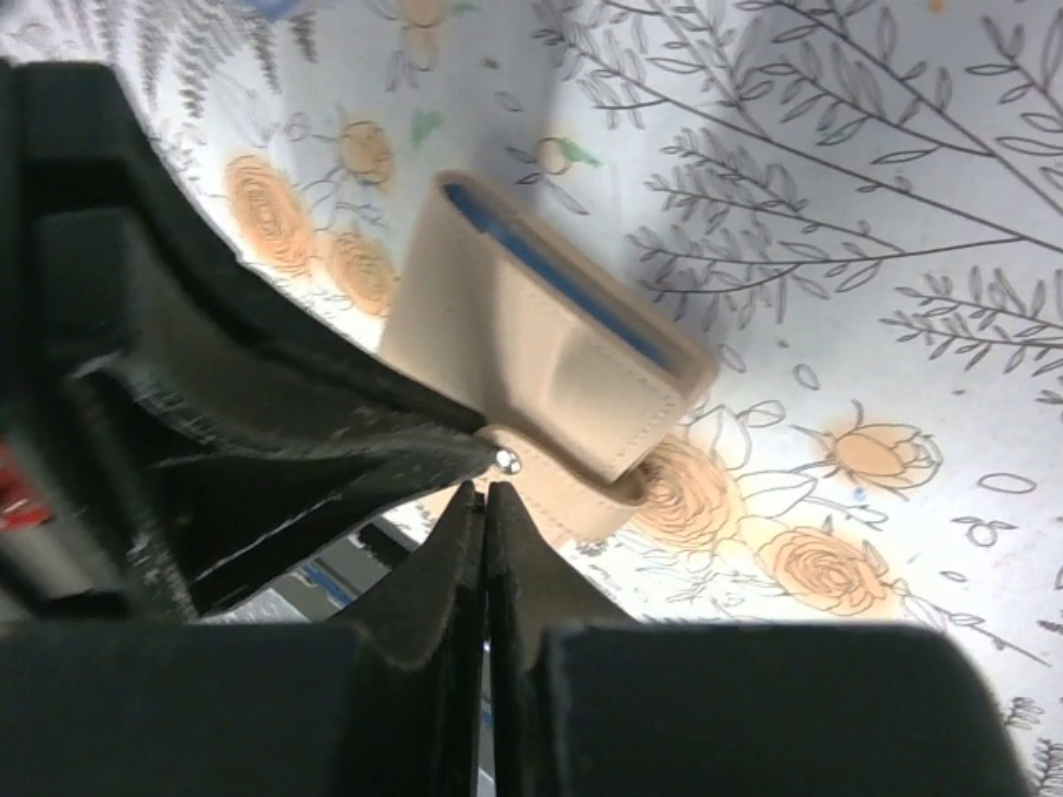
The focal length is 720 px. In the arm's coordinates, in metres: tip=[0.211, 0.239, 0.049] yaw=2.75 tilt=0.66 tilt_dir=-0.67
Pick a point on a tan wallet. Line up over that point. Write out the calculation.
Tan wallet: at (522, 332)
Going straight down, the gripper lands at: (575, 408)
Gap right in the image ~ -0.016 m
Gap up in the image ~ 0.015 m
Image right, in the arm's axes = (cos(yaw), sin(yaw)) = (cos(2.75), sin(2.75)) = (-0.924, 0.382)
Image up, in the arm's axes = (-sin(yaw), cos(yaw)) = (-0.382, -0.924)
Move = gap right * image right + gap up * image up = -0.016 * (-0.924, 0.382) + 0.015 * (-0.382, -0.924) = (0.009, -0.020) m
New position = tip + move = (0.211, 0.239) + (0.009, -0.020) = (0.220, 0.219) m
Length of the move = sqrt(0.009**2 + (-0.020)**2) = 0.022 m
Lined up before the move (within 0.02 m)? 0.022 >= 0.02, so no
